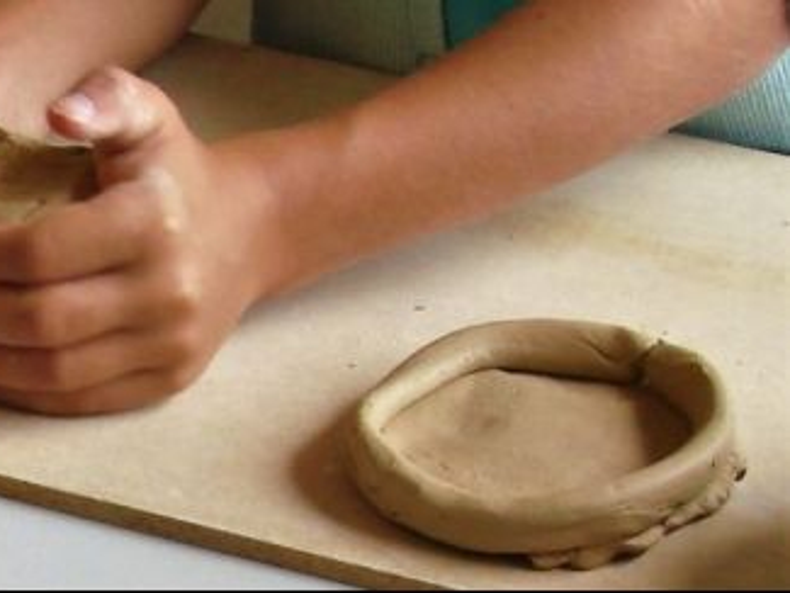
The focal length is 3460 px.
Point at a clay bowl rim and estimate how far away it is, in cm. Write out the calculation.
Location: (538, 509)
Endpoints: (353, 455), (728, 426)
Span in pixels = sqrt((728 - 353)^2 + (455 - 426)^2) = 376 px
Physical span: about 11.6 cm
Distance = focal length * physical span / span in pixels = 3460 * 11.6 / 376 = 106.7 cm
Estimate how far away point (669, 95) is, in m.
1.250
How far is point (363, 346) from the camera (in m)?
1.176
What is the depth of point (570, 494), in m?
1.062
